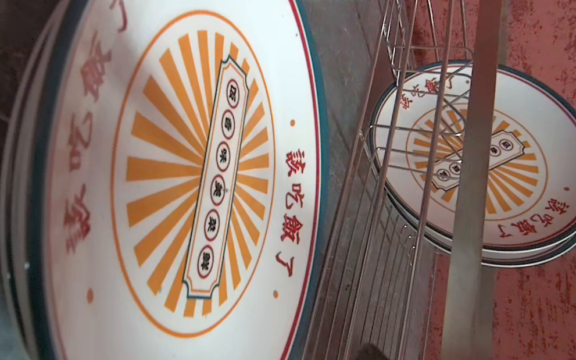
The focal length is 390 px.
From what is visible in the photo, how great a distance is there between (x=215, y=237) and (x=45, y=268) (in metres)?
0.098

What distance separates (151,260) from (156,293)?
0.012 meters

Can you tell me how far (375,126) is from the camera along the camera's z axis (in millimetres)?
398

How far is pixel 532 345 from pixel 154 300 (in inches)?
34.55

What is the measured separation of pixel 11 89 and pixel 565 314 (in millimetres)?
973

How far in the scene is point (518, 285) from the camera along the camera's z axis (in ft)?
2.943

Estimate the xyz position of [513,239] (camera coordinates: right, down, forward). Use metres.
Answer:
(0.174, 0.042, 0.362)

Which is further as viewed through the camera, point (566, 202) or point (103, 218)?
point (566, 202)

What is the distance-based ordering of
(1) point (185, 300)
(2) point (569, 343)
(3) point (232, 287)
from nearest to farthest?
(1) point (185, 300) < (3) point (232, 287) < (2) point (569, 343)

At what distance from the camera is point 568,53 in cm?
59.6

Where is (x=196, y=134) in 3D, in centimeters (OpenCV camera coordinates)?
(-3.9, -1.8, 15.9)

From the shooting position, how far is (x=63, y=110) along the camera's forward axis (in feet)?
0.276

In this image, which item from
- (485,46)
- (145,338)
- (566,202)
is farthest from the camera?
(566,202)

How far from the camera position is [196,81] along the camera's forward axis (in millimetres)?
154

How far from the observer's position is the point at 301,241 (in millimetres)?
237

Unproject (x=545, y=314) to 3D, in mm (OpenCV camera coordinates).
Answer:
(459, 227, 861)

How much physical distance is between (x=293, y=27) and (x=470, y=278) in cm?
15.1

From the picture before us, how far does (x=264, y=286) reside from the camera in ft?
0.692

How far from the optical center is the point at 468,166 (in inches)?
10.07

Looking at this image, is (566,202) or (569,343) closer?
(566,202)

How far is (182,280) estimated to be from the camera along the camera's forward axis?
0.156m

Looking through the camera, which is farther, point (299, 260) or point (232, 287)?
point (299, 260)

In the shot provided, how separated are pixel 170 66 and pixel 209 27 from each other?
0.029m
